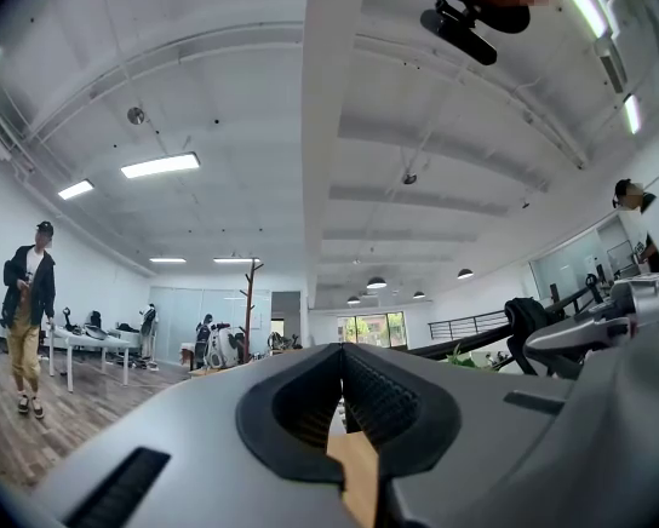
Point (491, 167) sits 247.3 cm from the camera.
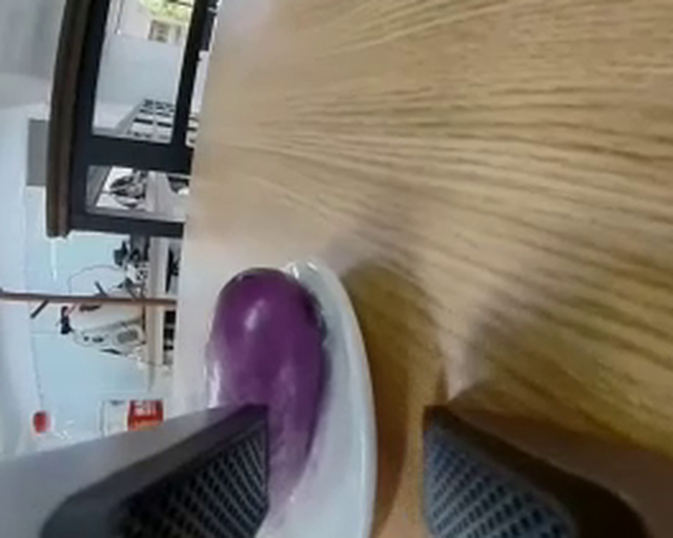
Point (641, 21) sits 5.6 cm from the camera.
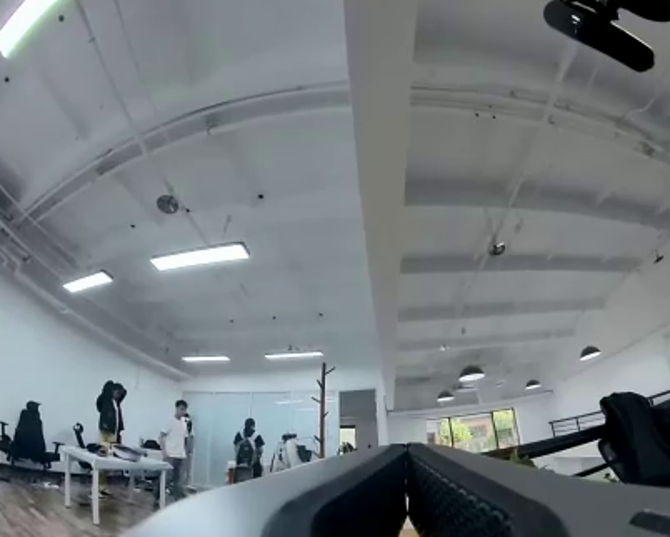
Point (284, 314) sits 523.6 cm from the camera.
